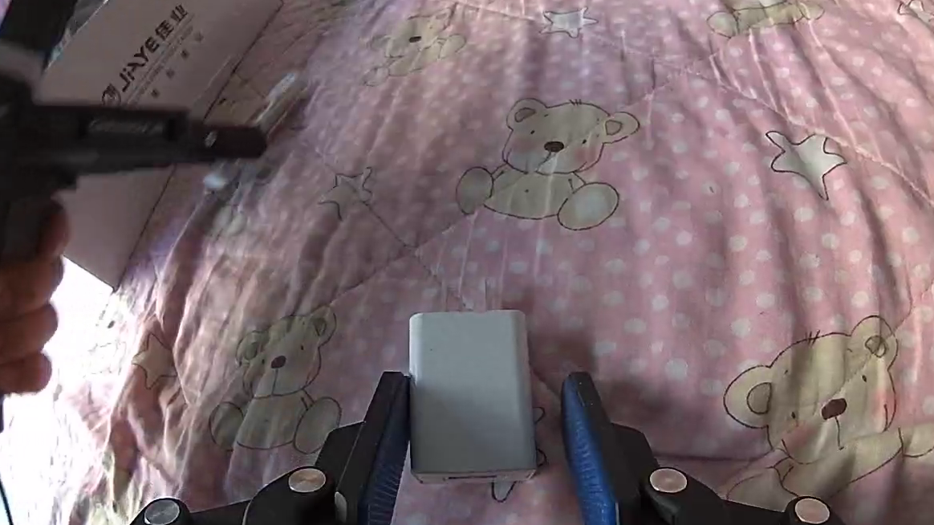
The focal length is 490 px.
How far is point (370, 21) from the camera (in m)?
0.29
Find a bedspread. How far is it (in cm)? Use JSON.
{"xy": [743, 87], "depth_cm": 15.7}
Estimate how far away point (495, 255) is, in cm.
16.1
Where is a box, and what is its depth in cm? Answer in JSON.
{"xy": [168, 39], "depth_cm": 28.5}
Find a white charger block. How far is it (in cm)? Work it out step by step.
Location: (471, 380)
Edge pixels: (411, 398), (530, 394)
Size in the image = sqrt((530 - 411)^2 + (398 - 394)^2) = 119 px
True size: about 2.8 cm
Depth = focal length * true size / size in the image = 490 * 2.8 / 119 = 11.5 cm
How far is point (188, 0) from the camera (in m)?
0.30
